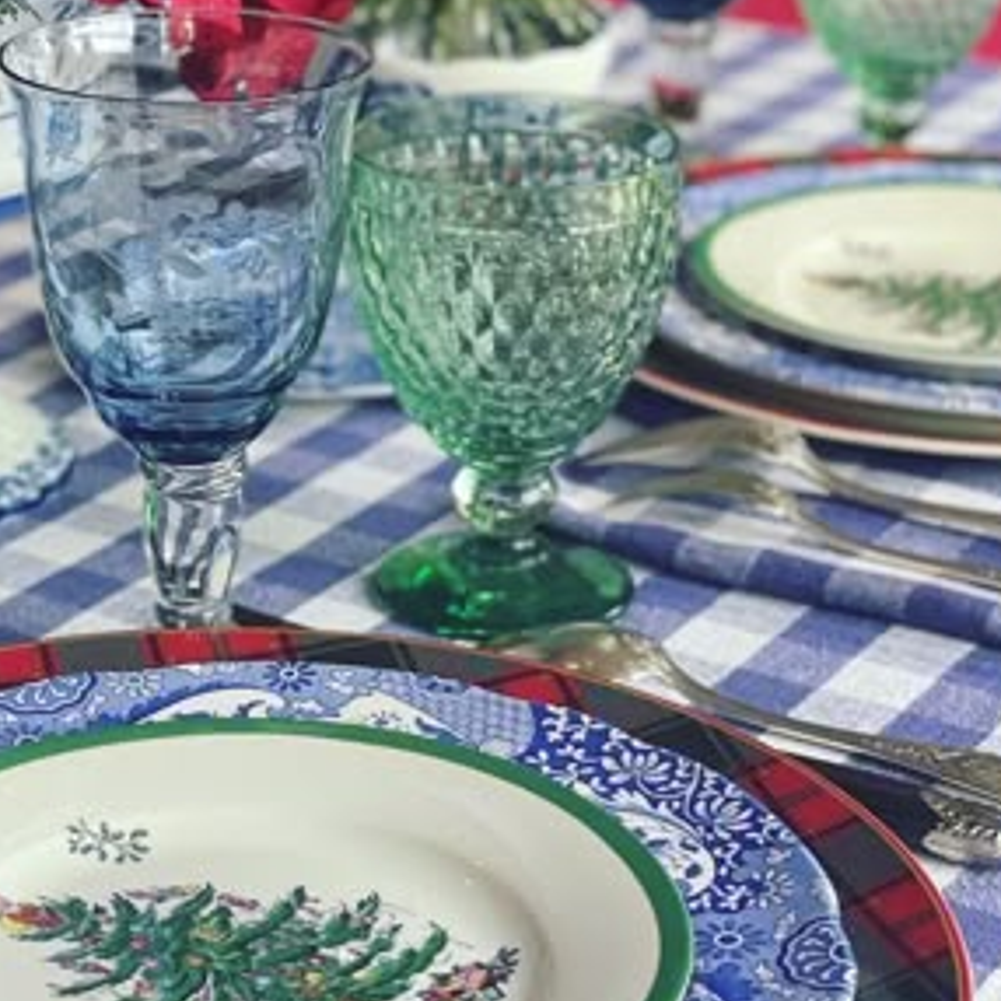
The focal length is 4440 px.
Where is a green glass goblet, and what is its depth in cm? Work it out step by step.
Position in the image: (505, 327)
Opposite edges: (491, 635), (512, 96)
Size in pixels = √((512 - 491)² + (635 - 96)²) = 539 px
Real size ≈ 14.8 cm
Depth = focal length · real size / size in pixels = 4440 · 14.8 / 539 = 121.9 cm
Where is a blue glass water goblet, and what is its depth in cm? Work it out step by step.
Position in the image: (183, 246)
Opposite edges: (183, 15), (190, 624)
Size in pixels = √((190 - 183)² + (624 - 15)²) = 609 px
Real size ≈ 16.0 cm
Depth = focal length · real size / size in pixels = 4440 · 16.0 / 609 = 116.7 cm
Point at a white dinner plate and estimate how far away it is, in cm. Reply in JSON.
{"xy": [239, 946], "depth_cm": 104.0}
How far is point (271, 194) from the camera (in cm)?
114.9
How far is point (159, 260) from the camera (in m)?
1.159
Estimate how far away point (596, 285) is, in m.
1.199
